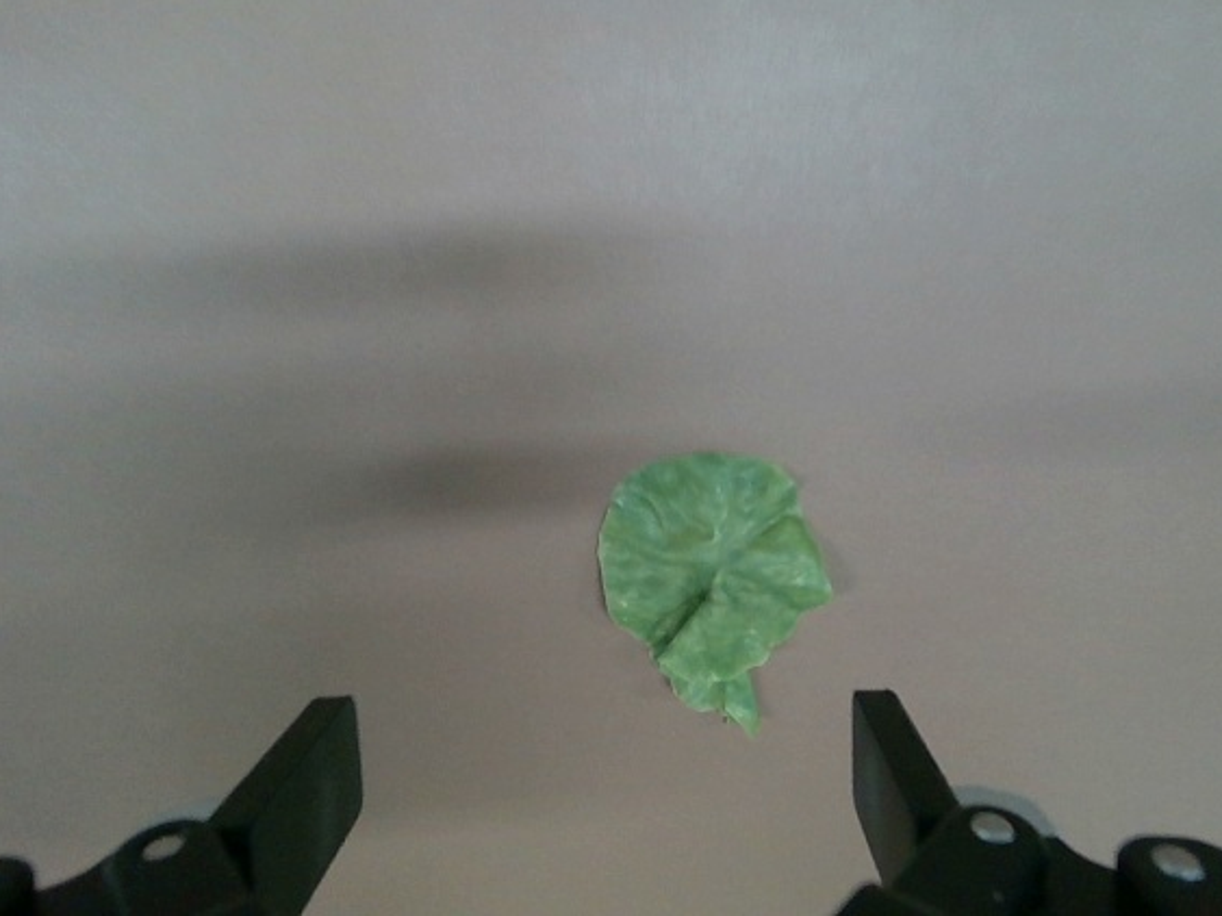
Side to side, the width of the lettuce is about 10.5 cm.
Relative to the camera, the lettuce sits at a depth of 39.5 cm.
